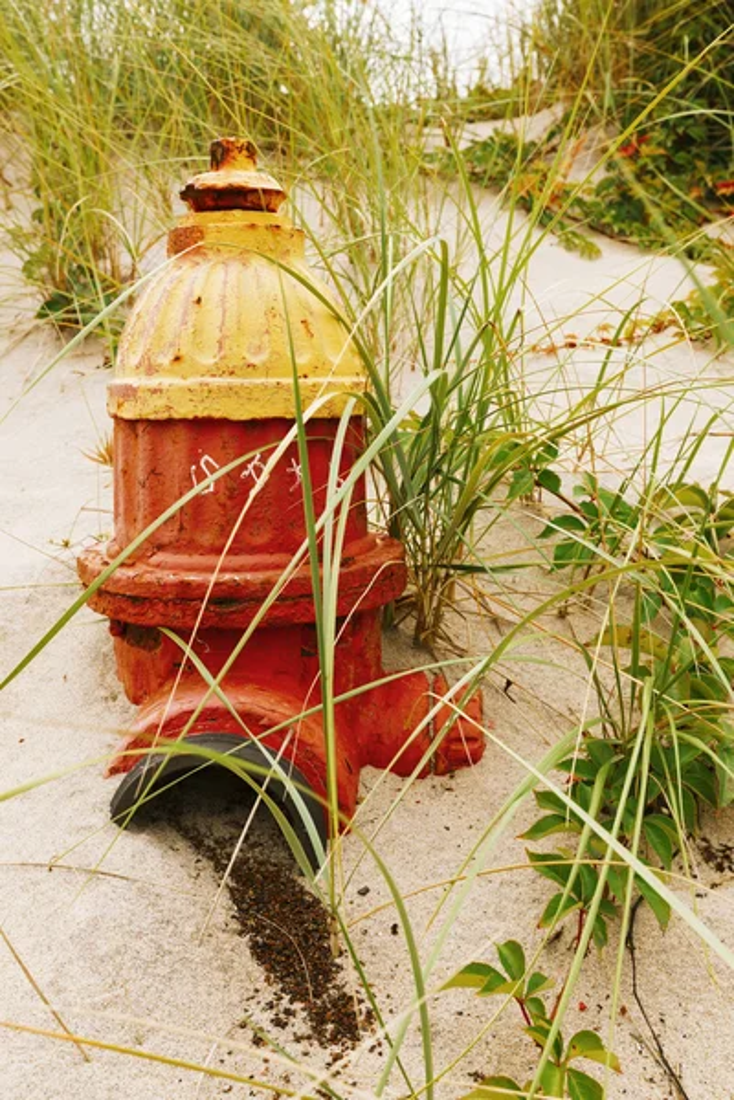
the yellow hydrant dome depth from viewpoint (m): 1.5
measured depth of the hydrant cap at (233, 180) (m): 1.5
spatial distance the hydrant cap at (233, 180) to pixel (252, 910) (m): 0.7
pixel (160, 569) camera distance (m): 1.5
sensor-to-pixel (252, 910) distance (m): 1.4
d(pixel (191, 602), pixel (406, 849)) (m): 0.3
